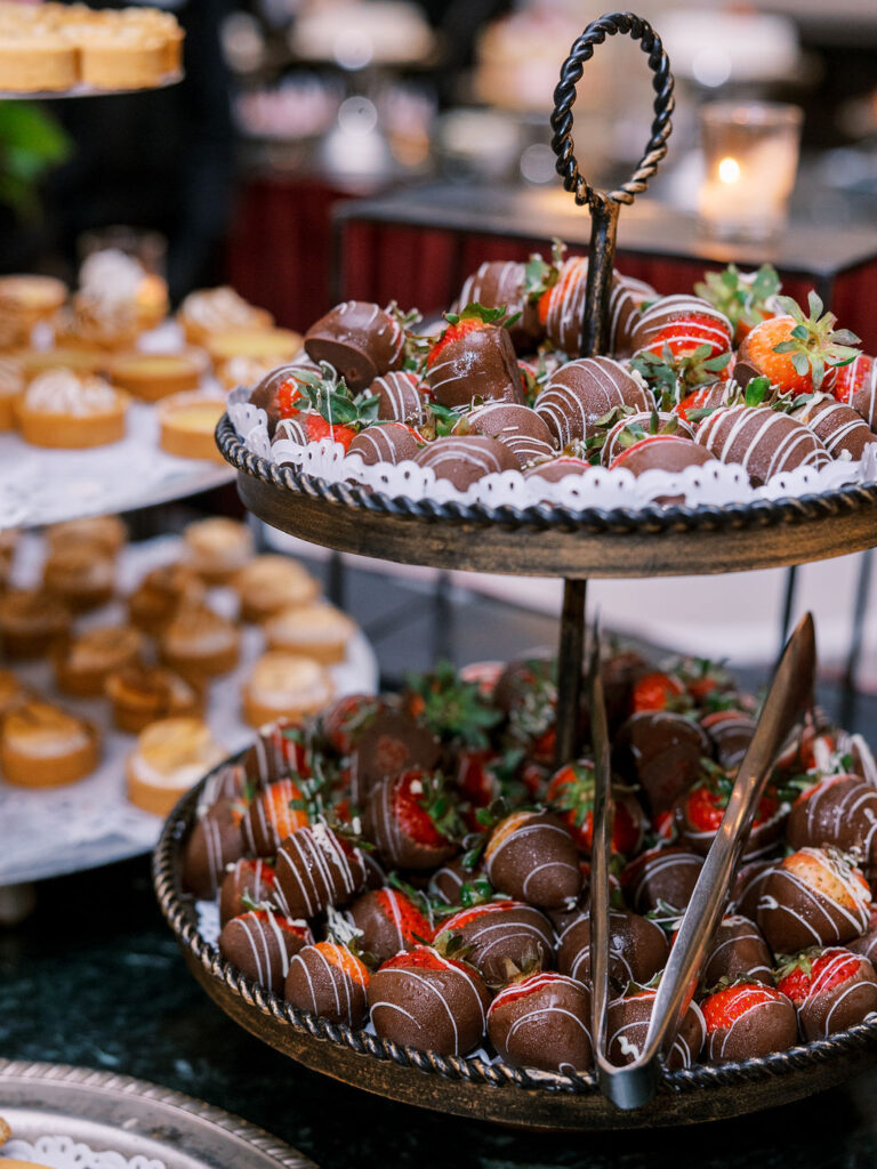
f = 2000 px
- the mini tart @ (169,763) len: 4.9 cm
- the strawberry with green calyx @ (799,347) width (real): 4.1 cm
- the twisted metal handle measured width: 3.7 cm
- the silver serving tongs est. width: 4.7 cm
- width across the milk chocolate strawberry @ (429,1002): 4.0 cm
- the twisted metal handle vs the mini tart @ (169,763) farther: the mini tart
- the twisted metal handle estimated length: 6.6 cm
- distance between the mini tart @ (169,763) and the milk chocolate strawberry @ (429,1002): 28.0 cm
